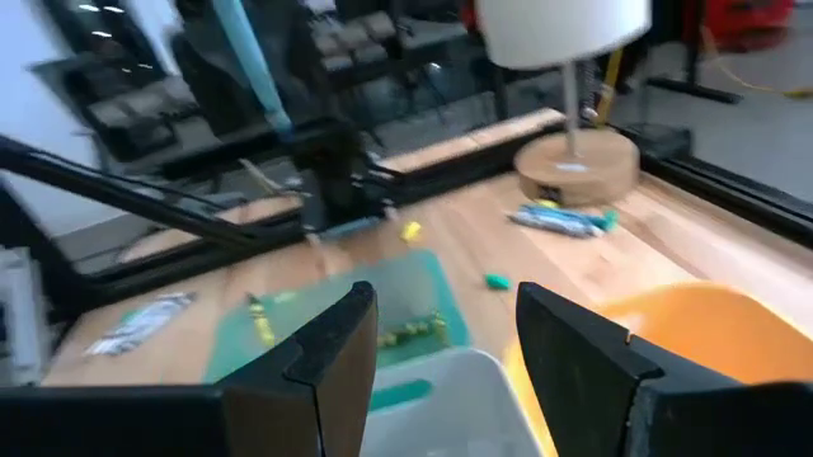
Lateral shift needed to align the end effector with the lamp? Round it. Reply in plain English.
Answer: Measured left/right from the fingertips, the lamp sits 0.18 m to the right.
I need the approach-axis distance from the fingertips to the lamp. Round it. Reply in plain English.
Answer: Ignoring sideways offset, the lamp is ahead of the fingertips along the tool axis by 0.39 m.
